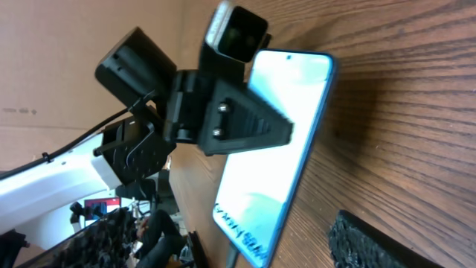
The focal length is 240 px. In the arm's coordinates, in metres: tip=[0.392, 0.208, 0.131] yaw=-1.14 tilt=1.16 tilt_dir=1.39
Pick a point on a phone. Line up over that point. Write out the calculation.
Phone: at (291, 77)
Spot straight below the gripper: (424, 198)
Error right in the picture ≈ -0.035 m
Error up in the picture ≈ 0.080 m
Picture right, in the arm's axes = (cos(yaw), sin(yaw)) = (cos(-1.14), sin(-1.14)) = (0.418, -0.909)
Picture up, in the arm's axes = (-sin(yaw), cos(yaw)) = (0.909, 0.418)
Move = error right * picture right + error up * picture up = -0.035 * (0.418, -0.909) + 0.080 * (0.909, 0.418) = (0.058, 0.065) m
Target = tip + move = (0.392, 0.208) + (0.058, 0.065) = (0.450, 0.273) m
Distance to move = sqrt(0.058^2 + 0.065^2) = 0.087 m
Already lined up (within 0.02 m)? 0.087 >= 0.02, so no
